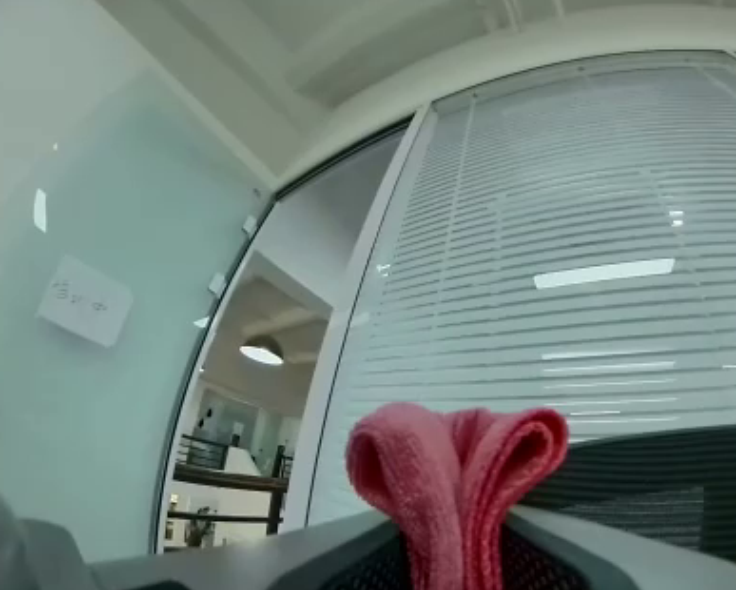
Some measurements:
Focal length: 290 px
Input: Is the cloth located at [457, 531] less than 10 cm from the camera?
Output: Yes
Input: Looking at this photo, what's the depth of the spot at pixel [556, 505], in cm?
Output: About 8.4 cm
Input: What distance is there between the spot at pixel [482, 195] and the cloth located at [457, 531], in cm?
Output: About 61.0 cm
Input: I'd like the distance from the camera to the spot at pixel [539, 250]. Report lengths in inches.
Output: About 15.5 in
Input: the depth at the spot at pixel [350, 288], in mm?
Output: About 572 mm
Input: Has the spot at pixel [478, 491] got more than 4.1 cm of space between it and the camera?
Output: Yes
